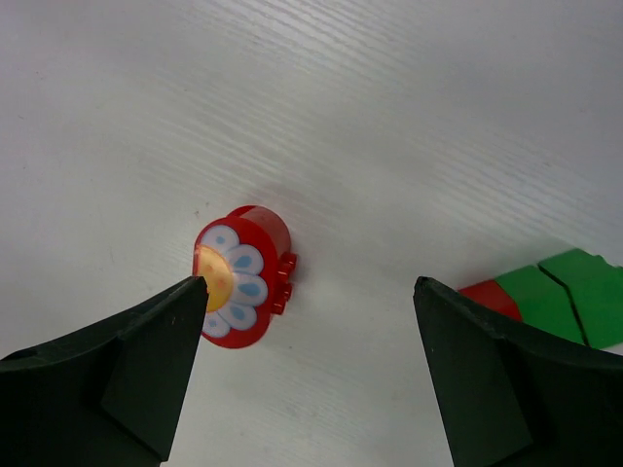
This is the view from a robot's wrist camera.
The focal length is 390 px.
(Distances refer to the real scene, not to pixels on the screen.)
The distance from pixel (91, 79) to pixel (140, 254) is 0.092 metres.
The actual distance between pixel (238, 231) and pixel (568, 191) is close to 0.148 metres.
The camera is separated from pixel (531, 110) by 0.165 metres.
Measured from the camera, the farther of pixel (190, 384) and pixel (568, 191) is pixel (190, 384).
